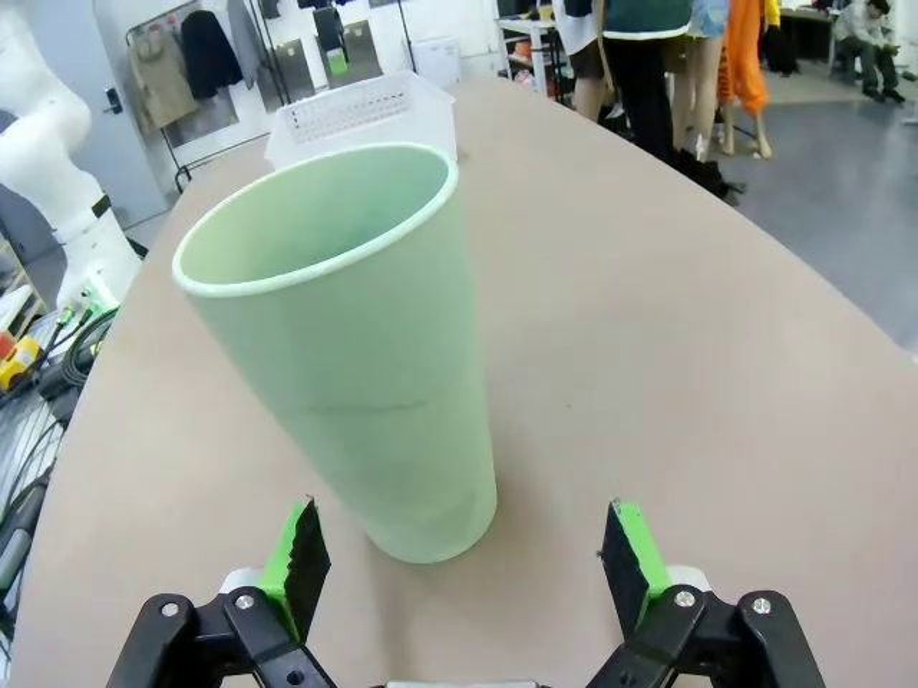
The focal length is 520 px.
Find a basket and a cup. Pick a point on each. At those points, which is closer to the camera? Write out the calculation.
Basket: at (359, 108), depth ≈ 72.0 cm
Cup: at (359, 344), depth ≈ 12.5 cm
Depths: 12.5 < 72.0
Answer: cup
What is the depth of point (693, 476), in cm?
22.9
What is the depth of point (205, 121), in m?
3.30
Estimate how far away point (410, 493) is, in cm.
17.7
